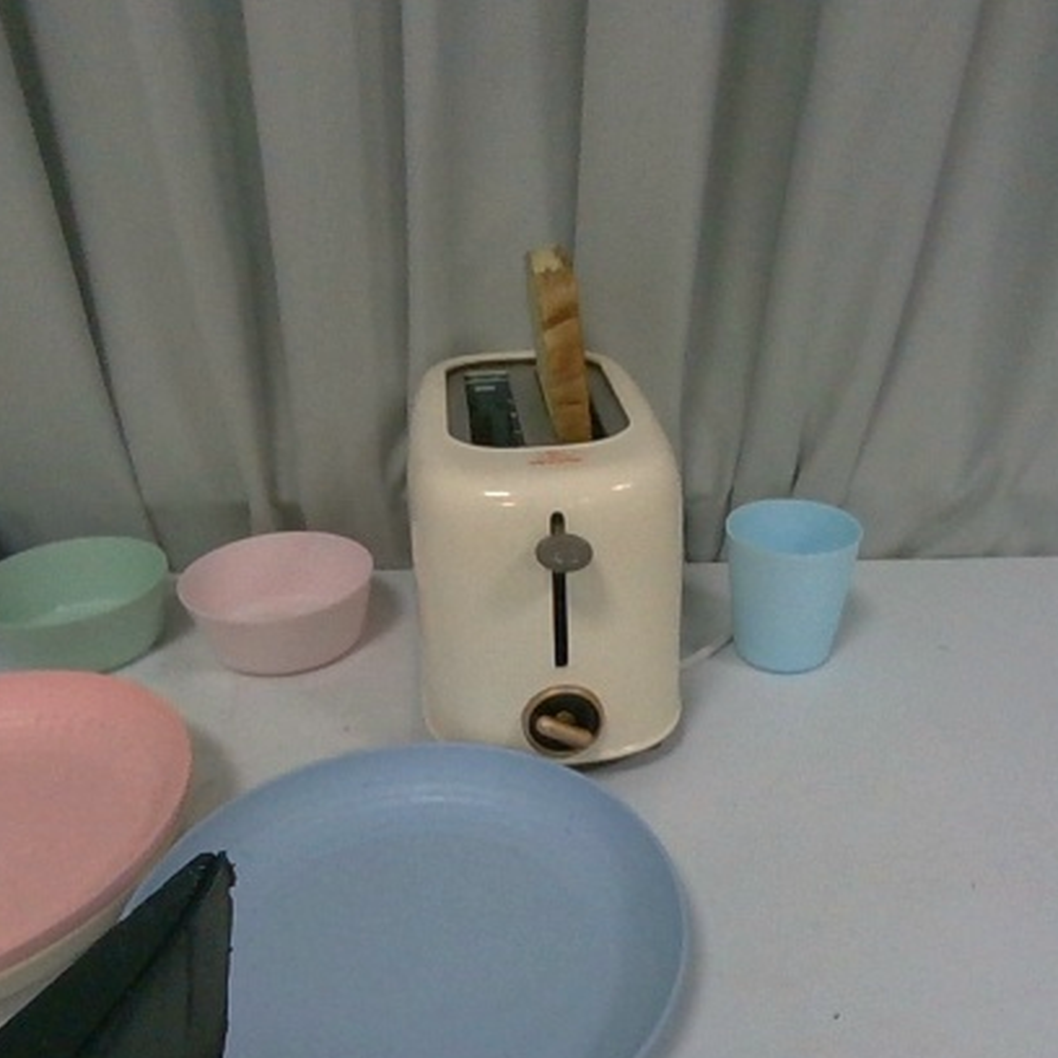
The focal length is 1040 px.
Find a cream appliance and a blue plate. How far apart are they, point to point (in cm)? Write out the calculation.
Cream appliance: pixel (545, 543), depth ≈ 44.0 cm
Blue plate: pixel (460, 924), depth ≈ 43.1 cm
Gap in the image plane ≈ 16.4 cm
Depth gap = 44.0 - 43.1 = 0.9 cm
Distance = √(gap in the image plane² + depth gap²) = √(16.4² + 0.9²) = 16.4 cm
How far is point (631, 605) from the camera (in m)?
0.474
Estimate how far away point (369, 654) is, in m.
0.626
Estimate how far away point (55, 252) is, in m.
0.586
